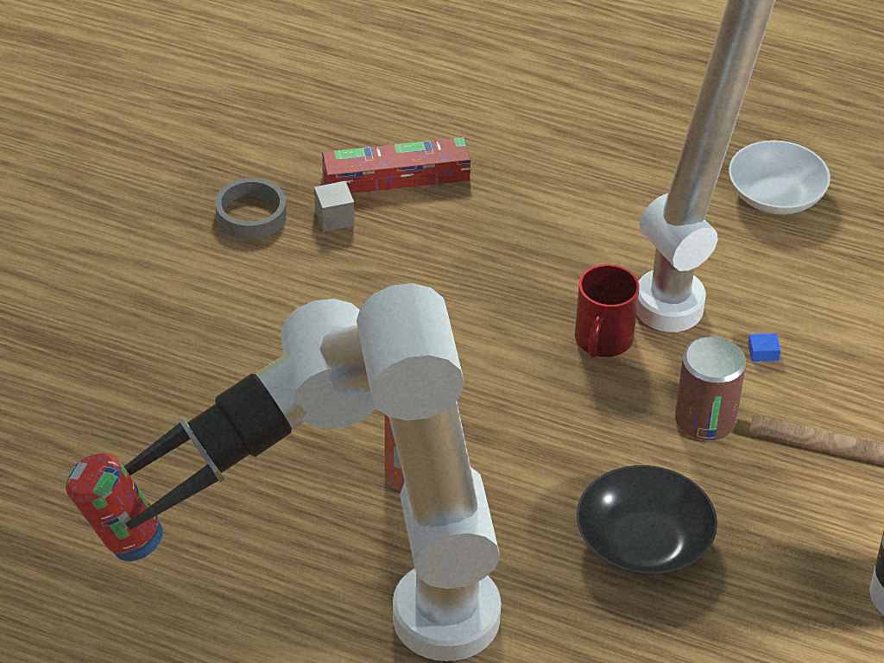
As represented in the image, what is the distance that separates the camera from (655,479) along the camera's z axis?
269.3 centimetres

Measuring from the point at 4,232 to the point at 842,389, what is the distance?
3.559 feet

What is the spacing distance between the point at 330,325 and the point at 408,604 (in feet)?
1.206

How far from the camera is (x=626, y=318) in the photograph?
9.262 ft

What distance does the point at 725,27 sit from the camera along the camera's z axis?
8.611 feet

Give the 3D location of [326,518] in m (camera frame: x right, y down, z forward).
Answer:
(-0.133, 0.215, 2.674)

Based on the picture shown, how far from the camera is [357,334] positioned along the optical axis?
228.6cm

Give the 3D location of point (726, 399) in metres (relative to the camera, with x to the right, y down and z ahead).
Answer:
(0.333, 0.079, 2.715)

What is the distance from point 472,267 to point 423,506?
0.642 m

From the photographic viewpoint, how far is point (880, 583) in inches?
101.20

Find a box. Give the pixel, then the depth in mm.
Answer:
(398, 165), 3048 mm

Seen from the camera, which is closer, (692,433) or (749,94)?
(692,433)

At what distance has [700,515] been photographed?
266.2 cm

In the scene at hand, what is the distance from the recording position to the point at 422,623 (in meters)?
2.528

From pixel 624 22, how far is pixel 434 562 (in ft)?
3.836

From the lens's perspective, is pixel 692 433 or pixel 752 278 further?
pixel 752 278

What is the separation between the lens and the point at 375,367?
2211mm

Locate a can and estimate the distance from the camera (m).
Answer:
[710,388], 2.699 m

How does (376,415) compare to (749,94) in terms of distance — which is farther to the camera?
(749,94)
